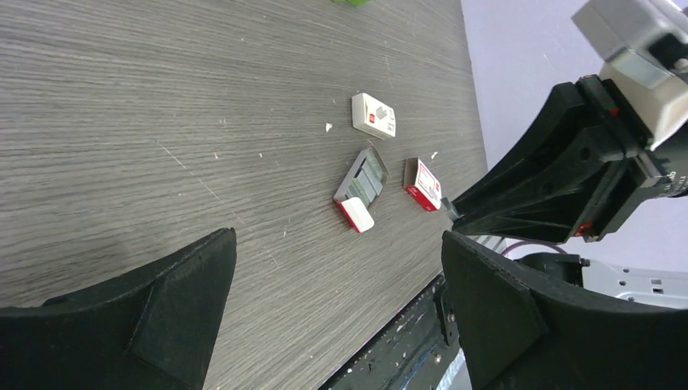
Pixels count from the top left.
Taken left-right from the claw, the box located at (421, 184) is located 9.1 centimetres to the right.
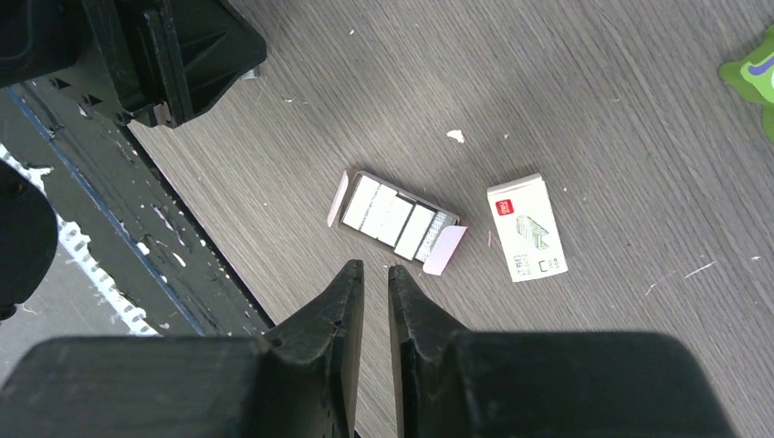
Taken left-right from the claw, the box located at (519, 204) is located 7.7 centimetres to the right.
